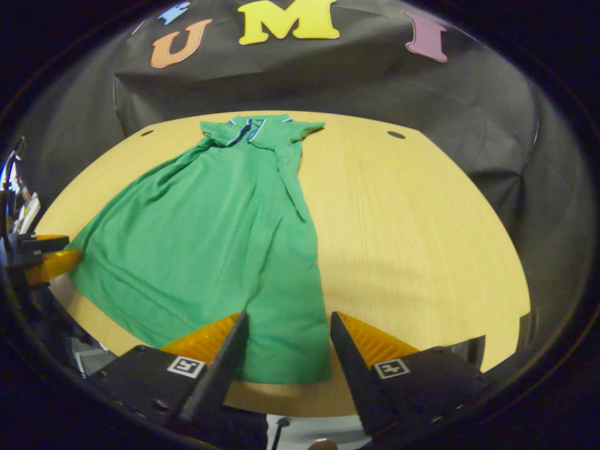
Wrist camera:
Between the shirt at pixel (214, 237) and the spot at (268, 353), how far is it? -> approx. 0.143 m
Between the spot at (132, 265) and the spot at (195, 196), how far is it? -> approx. 0.135 m
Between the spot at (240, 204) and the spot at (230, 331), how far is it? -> approx. 0.170 m
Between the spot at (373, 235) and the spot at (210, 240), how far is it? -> approx. 0.181 m
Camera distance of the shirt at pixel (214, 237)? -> approx. 0.203 m
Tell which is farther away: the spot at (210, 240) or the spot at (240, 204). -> the spot at (240, 204)
